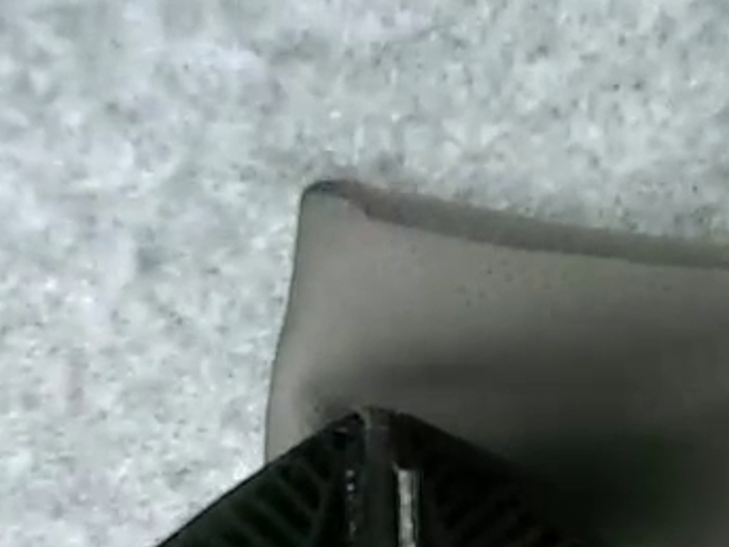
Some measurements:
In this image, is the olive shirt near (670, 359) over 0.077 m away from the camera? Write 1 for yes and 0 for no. 1
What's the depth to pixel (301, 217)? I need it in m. about 0.140 m
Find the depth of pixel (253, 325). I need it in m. about 0.144 m
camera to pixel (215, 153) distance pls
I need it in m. about 0.137 m
